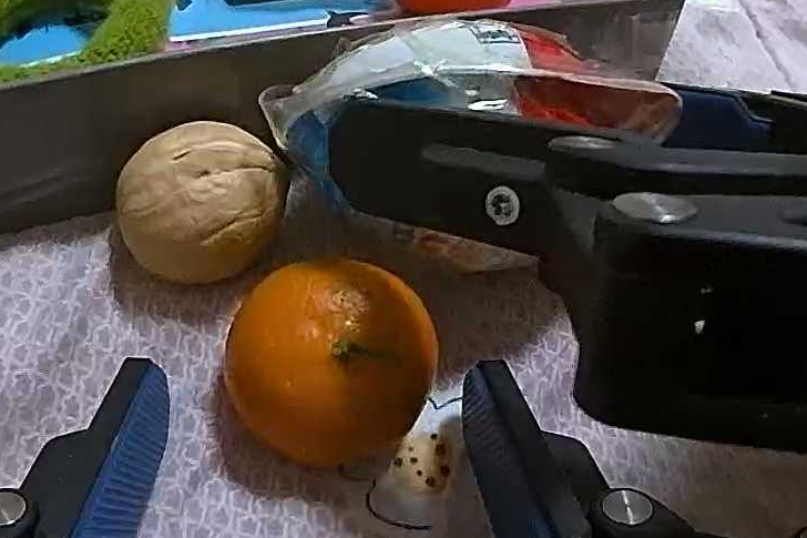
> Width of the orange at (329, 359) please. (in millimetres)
35
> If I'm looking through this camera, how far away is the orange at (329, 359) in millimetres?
107
